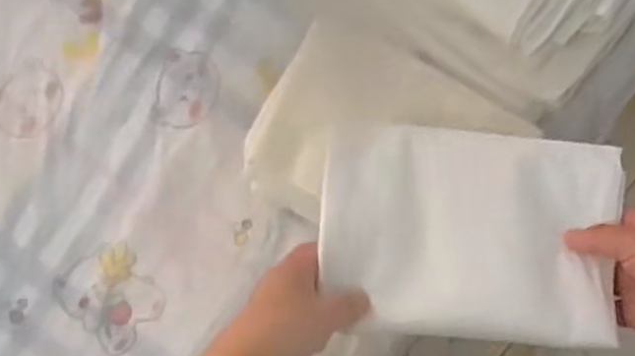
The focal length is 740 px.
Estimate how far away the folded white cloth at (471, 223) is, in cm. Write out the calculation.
Opposite edges: (319, 212), (622, 212)
Real size ≈ 20.9 cm
Apparent size = 622 − 319 = 303 px
Depth = focal length × real size / apparent size = 740 × 20.9 / 303 = 51.0 cm
